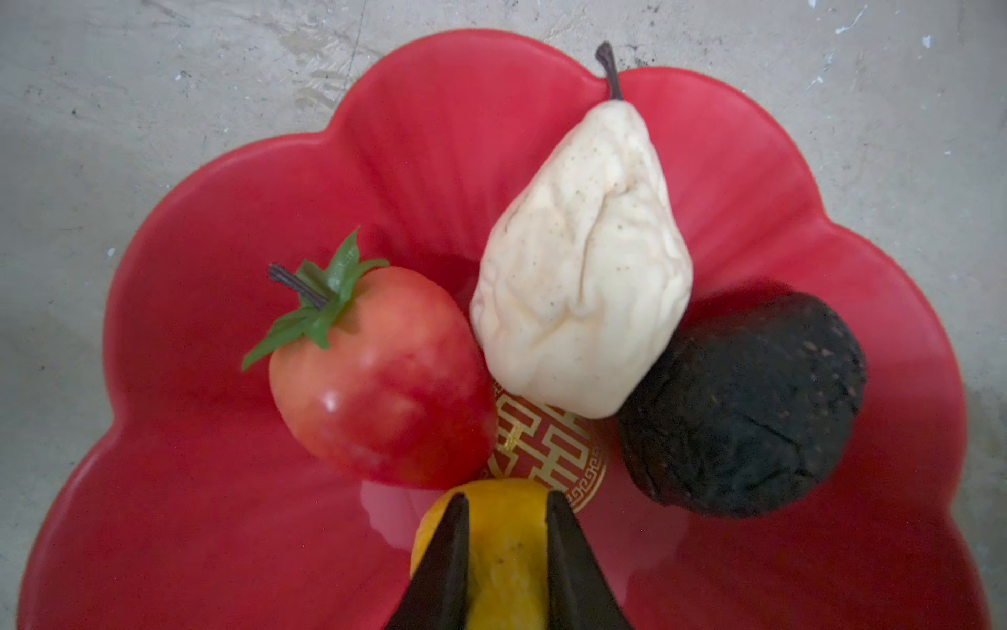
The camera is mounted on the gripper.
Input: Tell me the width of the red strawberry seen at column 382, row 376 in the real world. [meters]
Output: The red strawberry seen at column 382, row 376: about 0.073 meters.
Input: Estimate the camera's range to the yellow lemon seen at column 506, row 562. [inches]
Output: Looks like 3.2 inches.
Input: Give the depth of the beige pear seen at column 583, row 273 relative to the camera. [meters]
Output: Looks like 0.090 meters.
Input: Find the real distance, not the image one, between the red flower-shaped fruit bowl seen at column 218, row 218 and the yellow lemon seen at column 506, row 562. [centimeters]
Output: Close to 11.6 centimeters.
